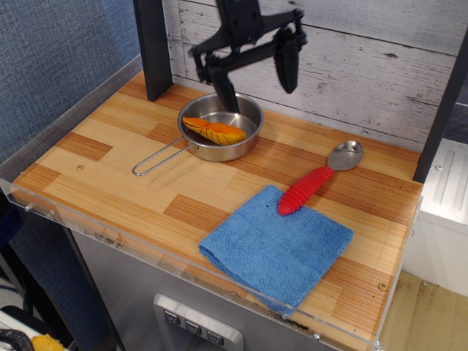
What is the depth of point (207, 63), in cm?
38.2
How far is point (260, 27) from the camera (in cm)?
36.6
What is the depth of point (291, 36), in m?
0.383
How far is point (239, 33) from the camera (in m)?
0.365
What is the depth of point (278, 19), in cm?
38.1
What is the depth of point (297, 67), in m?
0.395
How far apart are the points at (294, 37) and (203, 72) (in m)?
0.083
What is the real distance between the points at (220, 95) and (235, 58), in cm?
3.5
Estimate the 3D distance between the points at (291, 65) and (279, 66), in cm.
2.5
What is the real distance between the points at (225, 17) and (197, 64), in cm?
4.7
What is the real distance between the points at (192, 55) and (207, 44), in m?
0.016
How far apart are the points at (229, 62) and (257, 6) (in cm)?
5.3
